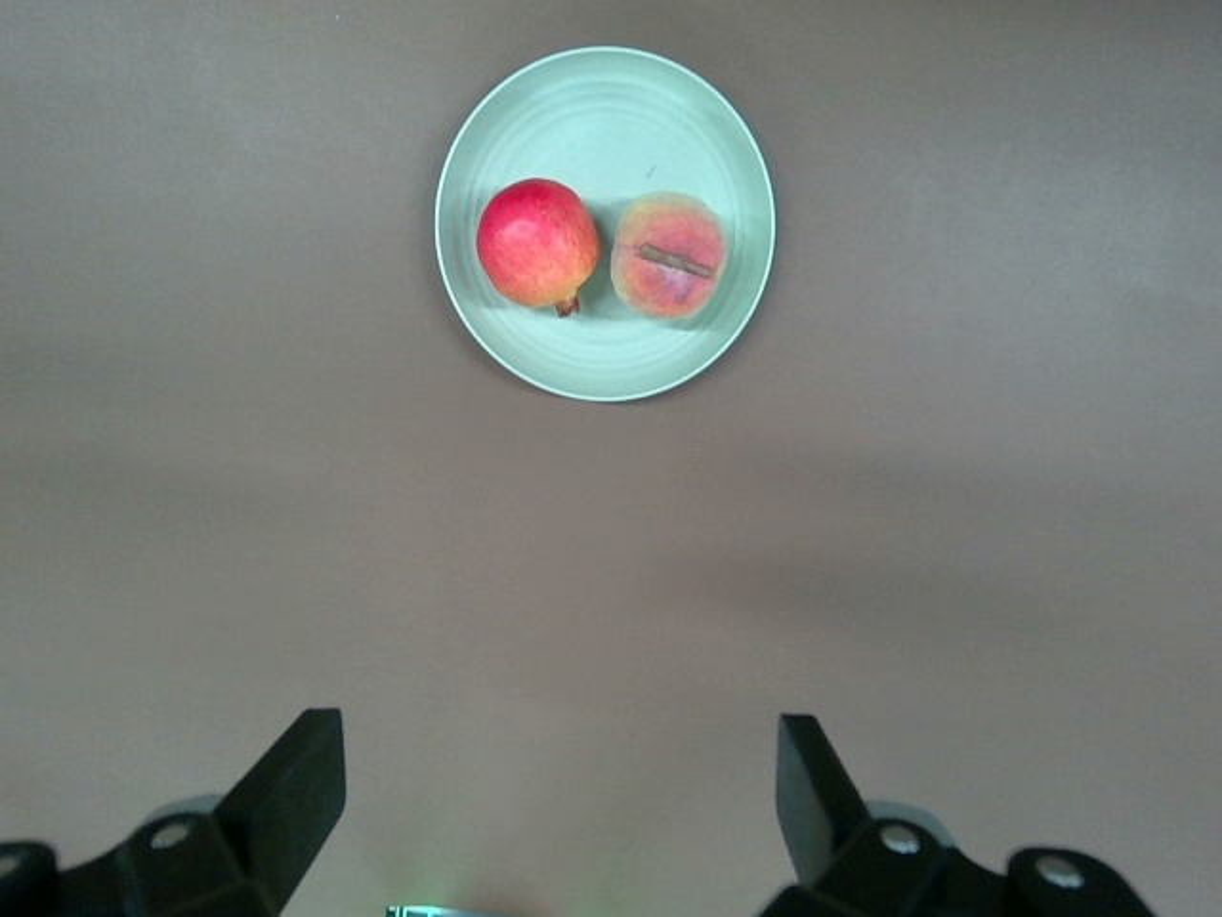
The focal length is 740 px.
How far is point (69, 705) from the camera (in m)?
0.60
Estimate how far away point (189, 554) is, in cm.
56.6
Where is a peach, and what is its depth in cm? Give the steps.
Pixel: (669, 256)
Endpoints: (654, 316), (684, 196)
Size in pixels = √((684 - 654)² + (316 - 196)²) = 124 px
Physical size ≈ 7.6 cm
Distance from the camera = focal length · physical size / size in pixels = 740 · 7.6 / 124 = 45.4 cm
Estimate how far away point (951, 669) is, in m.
0.60
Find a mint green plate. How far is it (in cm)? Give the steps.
Pixel: (613, 123)
Endpoints: (605, 48), (605, 400)
Size in pixels = 400 - 48 = 352 px
Physical size ≈ 22.7 cm
Distance from the camera = focal length · physical size / size in pixels = 740 · 22.7 / 352 = 47.7 cm
